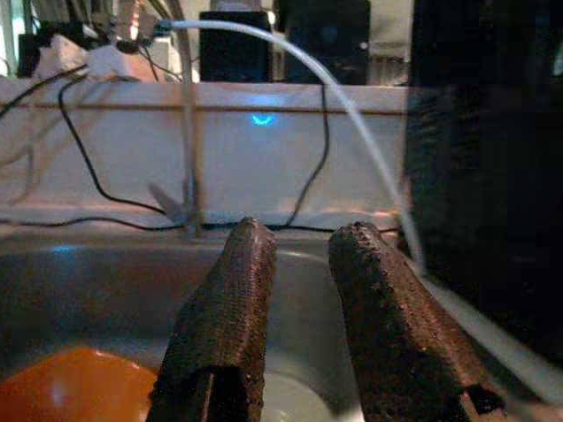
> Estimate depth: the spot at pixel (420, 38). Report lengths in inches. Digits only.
16.8
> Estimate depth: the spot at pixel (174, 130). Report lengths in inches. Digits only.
21.9
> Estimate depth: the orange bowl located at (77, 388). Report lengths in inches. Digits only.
14.8
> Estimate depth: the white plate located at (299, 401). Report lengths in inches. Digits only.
16.3
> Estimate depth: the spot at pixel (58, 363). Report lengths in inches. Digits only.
15.4
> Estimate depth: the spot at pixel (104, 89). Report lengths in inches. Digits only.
21.1
